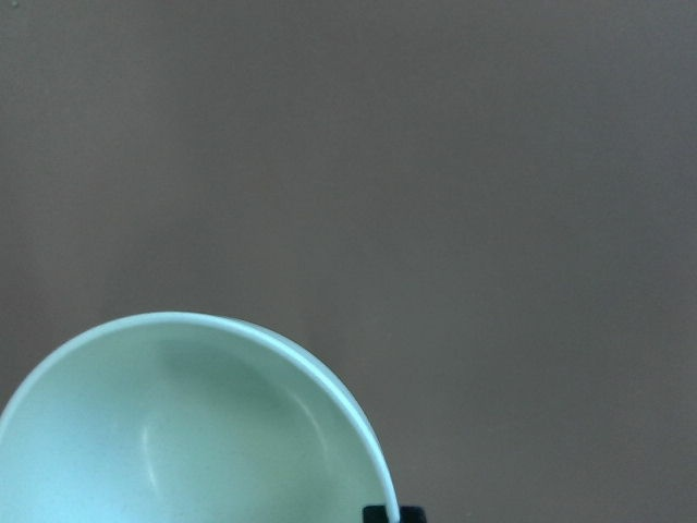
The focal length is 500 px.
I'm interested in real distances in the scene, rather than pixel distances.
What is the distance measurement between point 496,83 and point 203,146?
0.138m

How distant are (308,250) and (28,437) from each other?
0.129 metres

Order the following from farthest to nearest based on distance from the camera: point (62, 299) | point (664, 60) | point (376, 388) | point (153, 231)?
point (62, 299) → point (153, 231) → point (376, 388) → point (664, 60)

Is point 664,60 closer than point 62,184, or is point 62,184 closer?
point 664,60

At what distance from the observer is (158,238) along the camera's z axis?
0.258 m

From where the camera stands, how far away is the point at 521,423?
0.682ft

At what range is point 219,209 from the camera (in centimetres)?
24.5

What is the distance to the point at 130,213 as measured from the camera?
0.262 meters

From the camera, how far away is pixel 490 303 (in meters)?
0.208

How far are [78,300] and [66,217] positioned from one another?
0.151 ft

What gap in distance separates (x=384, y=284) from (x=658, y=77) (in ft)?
0.426

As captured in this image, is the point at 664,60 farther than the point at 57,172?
No

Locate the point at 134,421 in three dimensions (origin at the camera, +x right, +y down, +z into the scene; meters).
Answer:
(-0.082, 0.061, 0.191)

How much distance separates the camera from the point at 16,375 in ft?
0.976

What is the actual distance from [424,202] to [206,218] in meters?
0.108

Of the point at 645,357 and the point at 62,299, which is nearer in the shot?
the point at 645,357

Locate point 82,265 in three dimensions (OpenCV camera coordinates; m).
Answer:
(-0.146, 0.003, 0.275)

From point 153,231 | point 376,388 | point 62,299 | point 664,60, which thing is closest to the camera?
point 664,60

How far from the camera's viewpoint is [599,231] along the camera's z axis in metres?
0.193

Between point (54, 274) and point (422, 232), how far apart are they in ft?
0.682

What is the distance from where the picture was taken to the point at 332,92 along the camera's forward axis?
0.729ft

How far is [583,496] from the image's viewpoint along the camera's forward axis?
0.203 meters

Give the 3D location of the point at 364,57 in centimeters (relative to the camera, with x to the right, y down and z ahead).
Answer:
(0.6, -8.7, 21.6)
